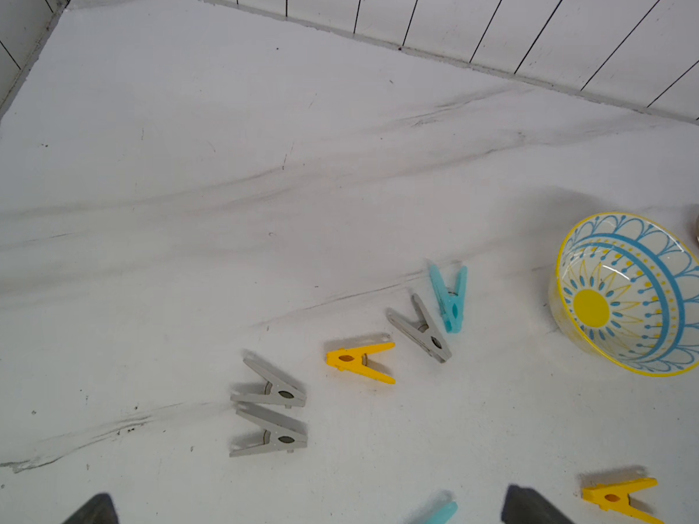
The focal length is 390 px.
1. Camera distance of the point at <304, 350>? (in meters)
around 0.307 meters
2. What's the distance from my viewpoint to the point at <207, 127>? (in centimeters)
around 36.6 centimeters
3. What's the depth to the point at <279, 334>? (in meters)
around 0.308 meters
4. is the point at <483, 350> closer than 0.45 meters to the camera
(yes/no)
yes
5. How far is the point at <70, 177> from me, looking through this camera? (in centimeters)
around 32.1 centimeters
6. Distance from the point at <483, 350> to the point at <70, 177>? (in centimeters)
around 38.1 centimeters
